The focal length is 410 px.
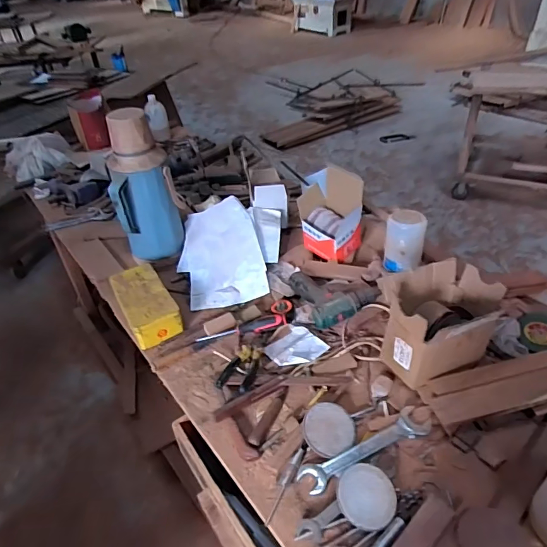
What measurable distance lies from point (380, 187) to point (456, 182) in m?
0.46

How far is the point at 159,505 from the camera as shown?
50.67 inches

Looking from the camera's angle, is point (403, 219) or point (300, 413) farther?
point (403, 219)

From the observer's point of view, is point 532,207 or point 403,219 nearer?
point 403,219

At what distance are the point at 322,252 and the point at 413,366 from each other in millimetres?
443

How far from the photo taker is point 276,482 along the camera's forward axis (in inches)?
27.73

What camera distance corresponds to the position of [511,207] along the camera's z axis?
2.46 metres

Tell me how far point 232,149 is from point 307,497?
1.29 metres

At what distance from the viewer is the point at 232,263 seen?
1118 mm

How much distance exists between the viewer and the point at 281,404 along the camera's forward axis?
0.82 m

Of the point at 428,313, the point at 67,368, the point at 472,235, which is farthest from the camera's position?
the point at 472,235

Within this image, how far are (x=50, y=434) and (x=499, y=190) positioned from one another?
8.489 feet

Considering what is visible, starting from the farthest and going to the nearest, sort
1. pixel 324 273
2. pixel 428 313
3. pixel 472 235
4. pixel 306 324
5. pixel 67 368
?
1. pixel 472 235
2. pixel 67 368
3. pixel 324 273
4. pixel 306 324
5. pixel 428 313

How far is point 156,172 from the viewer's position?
105.6cm

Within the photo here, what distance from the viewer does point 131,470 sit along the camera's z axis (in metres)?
1.34

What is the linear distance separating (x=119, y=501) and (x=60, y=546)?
0.605 ft

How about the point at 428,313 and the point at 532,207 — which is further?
the point at 532,207

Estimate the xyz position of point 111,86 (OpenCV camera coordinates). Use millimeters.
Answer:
(-983, -1137, 2512)

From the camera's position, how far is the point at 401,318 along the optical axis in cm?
76.0

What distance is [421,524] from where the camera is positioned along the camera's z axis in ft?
2.01

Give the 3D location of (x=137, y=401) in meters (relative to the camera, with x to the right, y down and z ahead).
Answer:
(-0.458, 0.430, 1.393)

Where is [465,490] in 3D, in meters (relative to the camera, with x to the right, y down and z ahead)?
(0.308, 0.349, 0.666)

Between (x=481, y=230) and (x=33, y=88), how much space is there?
263.8 cm
